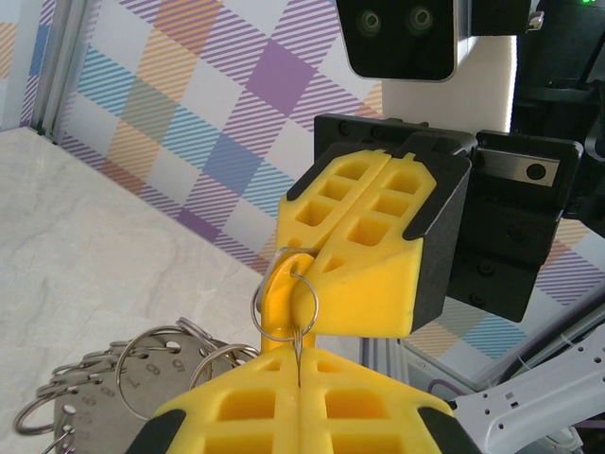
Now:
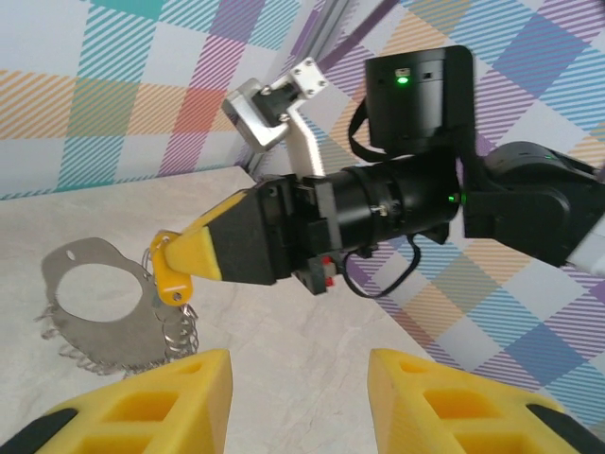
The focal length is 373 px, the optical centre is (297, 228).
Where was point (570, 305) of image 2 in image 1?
hidden
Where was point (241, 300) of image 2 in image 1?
[56, 300]
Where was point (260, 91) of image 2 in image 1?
moved
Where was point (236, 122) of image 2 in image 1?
moved
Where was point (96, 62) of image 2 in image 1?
out of view
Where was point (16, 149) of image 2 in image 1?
out of view
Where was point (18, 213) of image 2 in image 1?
out of view
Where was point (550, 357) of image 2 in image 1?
hidden
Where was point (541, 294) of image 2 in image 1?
hidden
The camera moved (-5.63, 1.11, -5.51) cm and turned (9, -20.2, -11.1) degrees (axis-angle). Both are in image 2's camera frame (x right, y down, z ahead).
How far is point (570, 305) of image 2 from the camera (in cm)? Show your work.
Same point in image 1: hidden, so can't triangulate
Depth ≈ 60.8 cm
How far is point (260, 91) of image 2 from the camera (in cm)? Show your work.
Same point in image 1: it moved, so can't triangulate
Depth ≈ 22.2 cm
